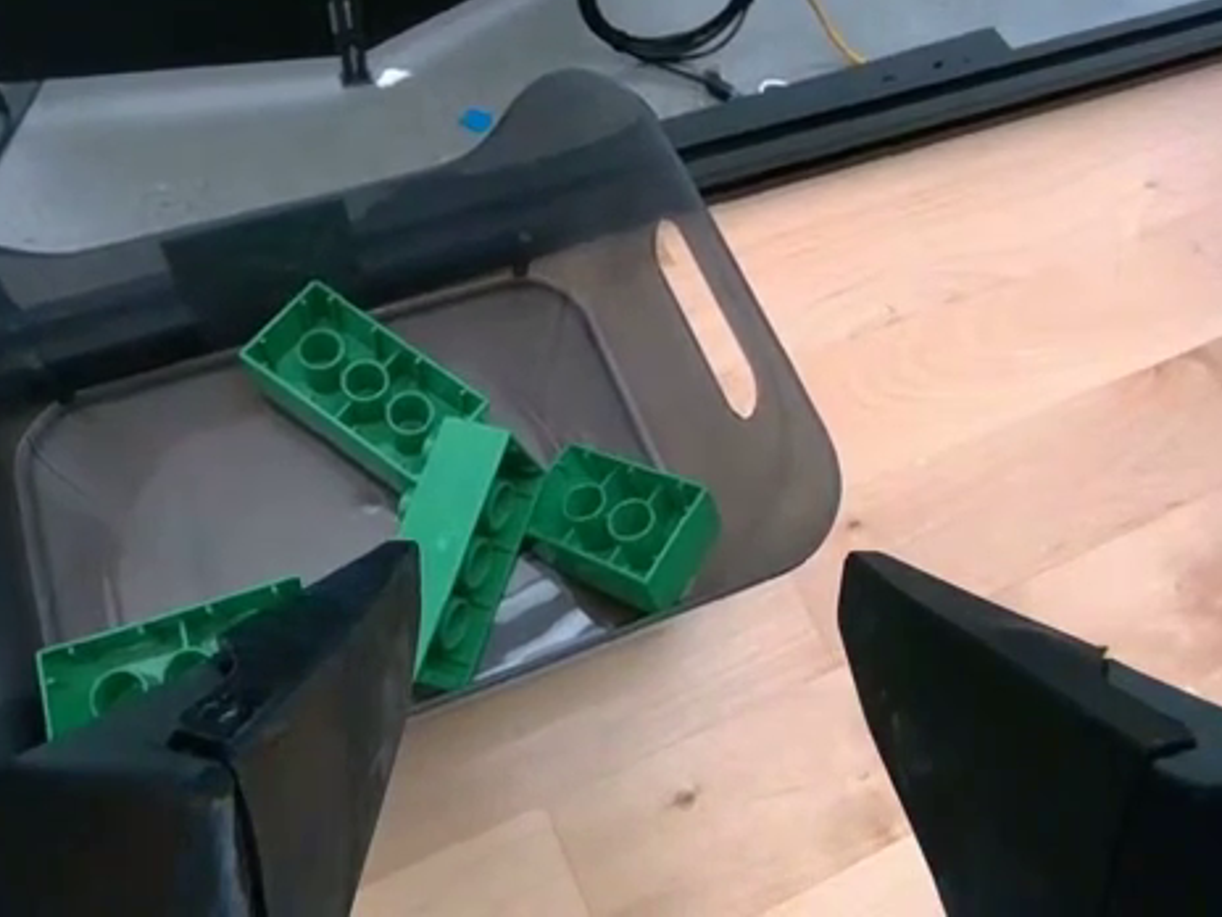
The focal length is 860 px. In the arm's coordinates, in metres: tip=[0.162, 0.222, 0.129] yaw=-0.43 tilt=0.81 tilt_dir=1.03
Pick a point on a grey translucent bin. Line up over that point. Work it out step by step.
Grey translucent bin: pixel (106, 491)
Going straight down, the gripper lands at: (541, 742)
Offset right in the image ≈ -0.127 m
Offset up in the image ≈ 0.066 m
Image right, in the arm's axes = (cos(yaw), sin(yaw)) = (cos(-0.43), sin(-0.43)) = (0.909, -0.417)
Image up, in the arm's axes = (-sin(yaw), cos(yaw)) = (0.417, 0.909)
Move = offset right × image right + offset up × image up = -0.127 × (0.909, -0.417) + 0.066 × (0.417, 0.909) = (-0.088, 0.113) m
Goal = tip + move = (0.162, 0.222) + (-0.088, 0.113) = (0.074, 0.335) m
Distance to move = √((-0.088)² + 0.113²) = 0.143 m
Already lined up (within 0.02 m)? 0.143 ≥ 0.02, so no
